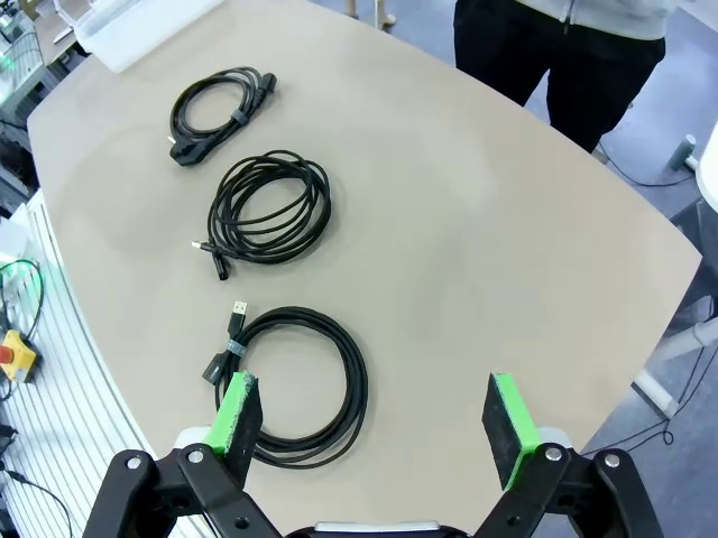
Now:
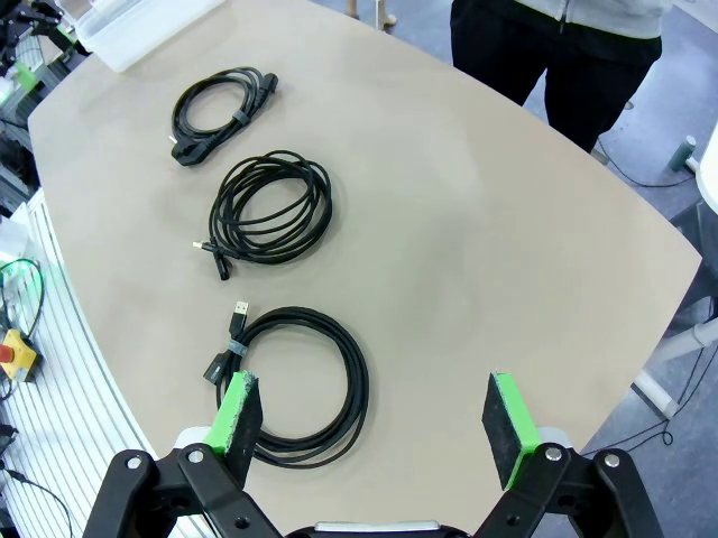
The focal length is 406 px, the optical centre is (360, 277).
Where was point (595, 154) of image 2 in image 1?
[595, 153]
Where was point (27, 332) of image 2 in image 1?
[27, 333]
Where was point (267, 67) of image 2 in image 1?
[266, 67]
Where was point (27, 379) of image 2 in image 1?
[27, 380]
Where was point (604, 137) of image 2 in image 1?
[605, 137]
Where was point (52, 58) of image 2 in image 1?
[51, 59]
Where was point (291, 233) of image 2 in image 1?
[289, 233]
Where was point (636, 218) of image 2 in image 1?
[636, 216]
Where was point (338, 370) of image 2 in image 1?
[337, 370]
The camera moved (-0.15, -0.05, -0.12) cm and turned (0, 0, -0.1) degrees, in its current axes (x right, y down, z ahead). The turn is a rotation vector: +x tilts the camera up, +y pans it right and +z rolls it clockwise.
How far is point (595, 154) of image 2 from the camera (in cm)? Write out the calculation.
In image 1: (595, 153)
Lens distortion: too large to triangulate
Depth by eye ≈ 142.1 cm
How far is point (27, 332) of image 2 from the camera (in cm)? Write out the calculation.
In image 1: (27, 333)
Lens distortion: too large to triangulate
Depth by eye ≈ 65.1 cm
